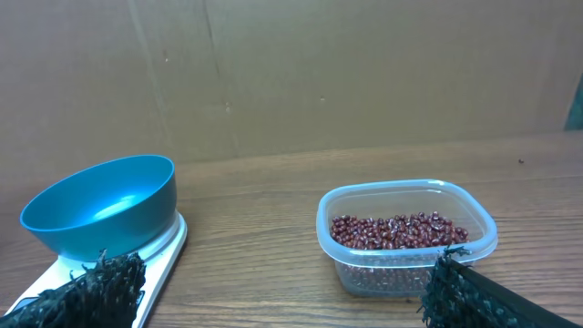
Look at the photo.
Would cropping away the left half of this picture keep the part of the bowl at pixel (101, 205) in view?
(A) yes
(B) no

B

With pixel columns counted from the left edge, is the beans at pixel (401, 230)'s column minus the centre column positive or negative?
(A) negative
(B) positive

B

